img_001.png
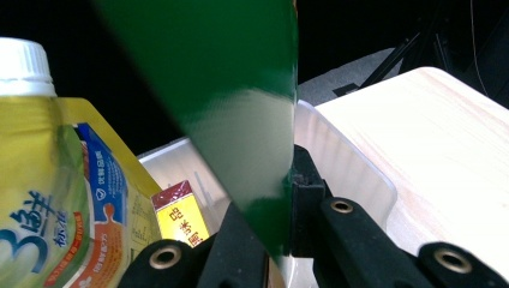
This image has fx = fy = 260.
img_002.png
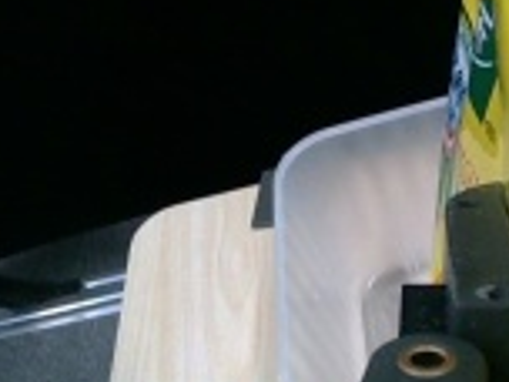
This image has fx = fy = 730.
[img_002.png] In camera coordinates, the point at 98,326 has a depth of 1284mm.
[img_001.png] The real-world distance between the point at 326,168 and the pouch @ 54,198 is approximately 206mm.
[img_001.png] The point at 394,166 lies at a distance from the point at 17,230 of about 309mm.
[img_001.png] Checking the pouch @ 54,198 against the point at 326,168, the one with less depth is the pouch @ 54,198.
